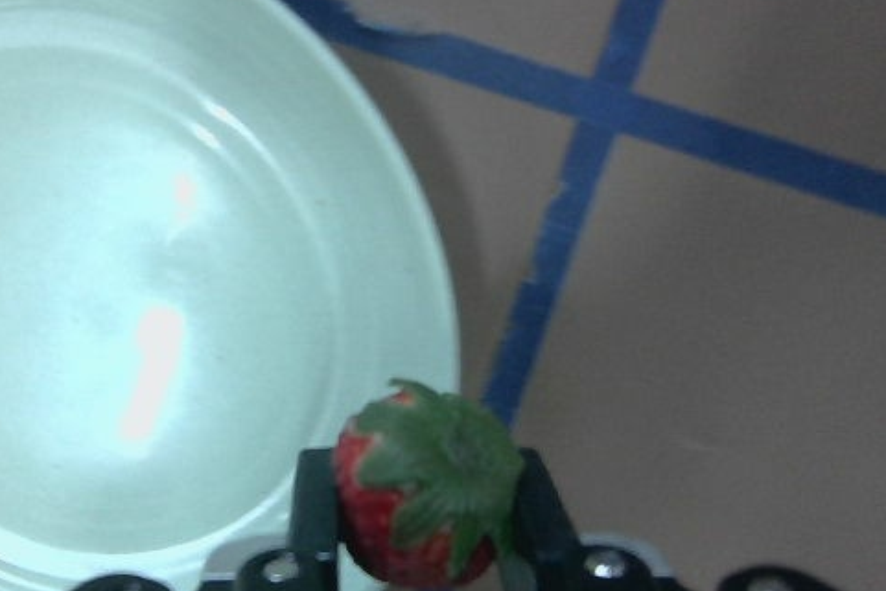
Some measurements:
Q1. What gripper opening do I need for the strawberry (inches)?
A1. 1.1

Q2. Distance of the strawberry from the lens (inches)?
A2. 5.0

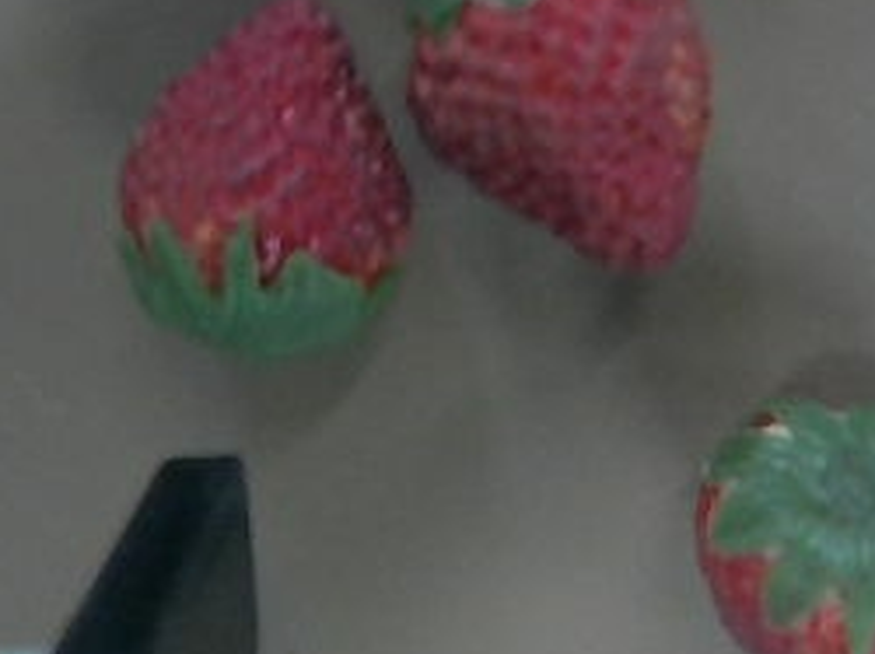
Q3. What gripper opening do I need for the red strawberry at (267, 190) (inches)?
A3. 1.2

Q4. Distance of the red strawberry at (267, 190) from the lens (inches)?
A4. 6.6

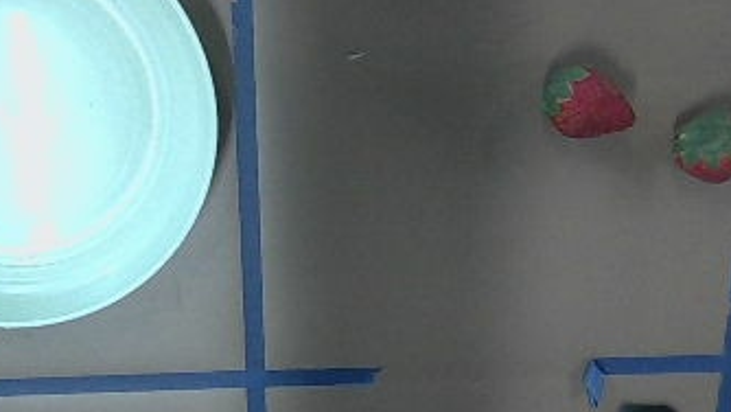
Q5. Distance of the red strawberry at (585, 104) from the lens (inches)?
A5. 17.4

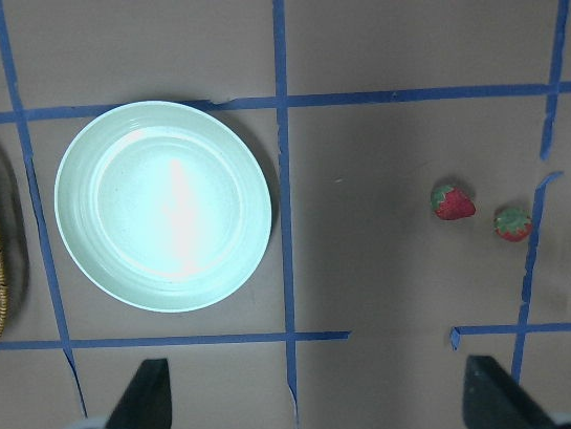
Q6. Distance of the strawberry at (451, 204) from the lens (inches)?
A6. 17.1

